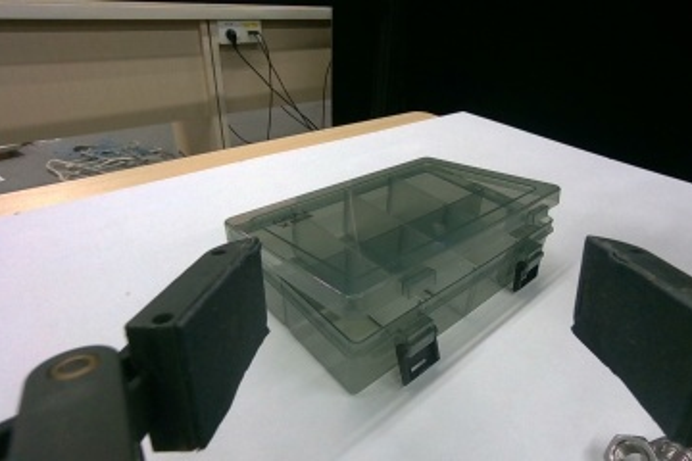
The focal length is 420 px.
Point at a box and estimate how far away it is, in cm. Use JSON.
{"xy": [381, 283], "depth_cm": 20.0}
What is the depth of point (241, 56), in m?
1.606
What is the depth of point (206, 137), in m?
1.776
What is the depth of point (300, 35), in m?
1.706
